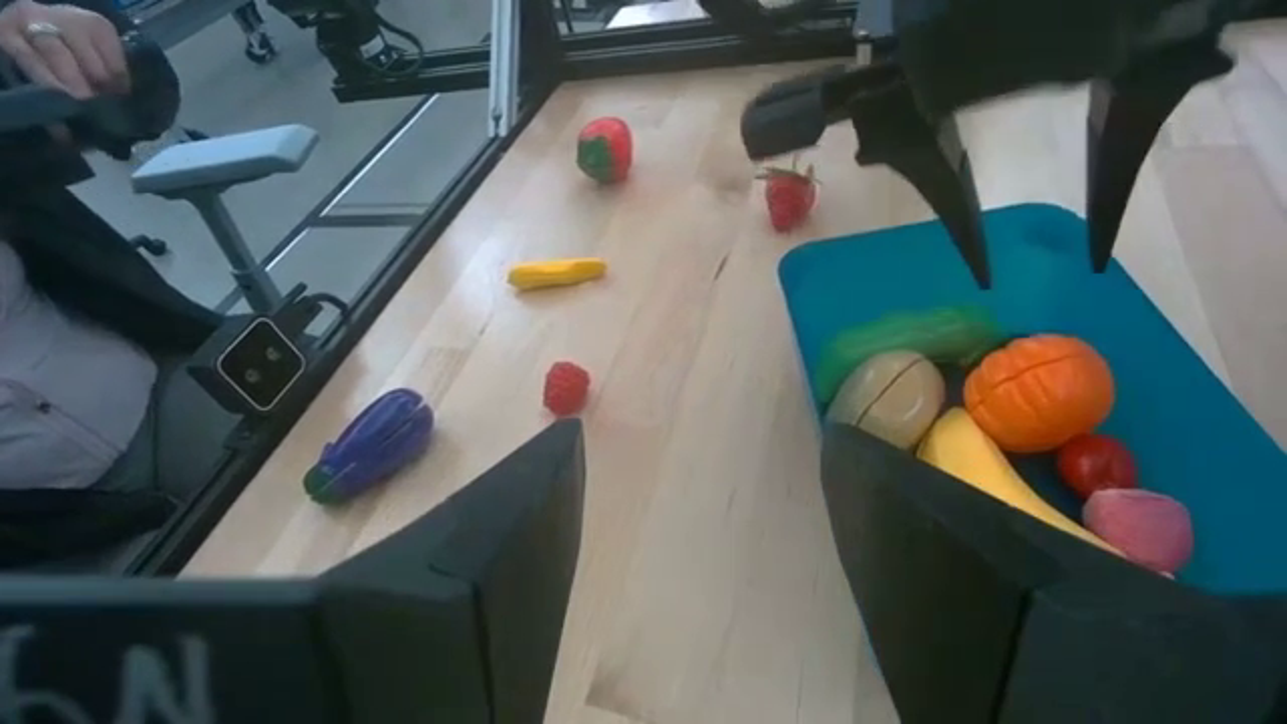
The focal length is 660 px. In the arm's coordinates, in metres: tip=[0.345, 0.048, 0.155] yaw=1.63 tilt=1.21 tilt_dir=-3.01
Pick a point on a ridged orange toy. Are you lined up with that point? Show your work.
Ridged orange toy: pixel (1038, 389)
Spot straight below the gripper: below the image
Offset right in the image ≈ 0.121 m
Offset up in the image ≈ 0.110 m
Image right, in the arm's axes = (cos(yaw), sin(yaw)) = (cos(1.63), sin(1.63)) = (-0.059, 0.998)
Image up, in the arm's axes = (-sin(yaw), cos(yaw)) = (-0.998, -0.059)
Move = offset right × image right + offset up × image up = 0.121 × (-0.059, 0.998) + 0.110 × (-0.998, -0.059) = (-0.117, 0.114) m
New position = tip + move = (0.345, 0.048) + (-0.117, 0.114) = (0.228, 0.162) m
Length of the move = √((-0.117)² + 0.114²) = 0.163 m
Lined up (within 0.02 m)? 0.163 ≥ 0.02, so no
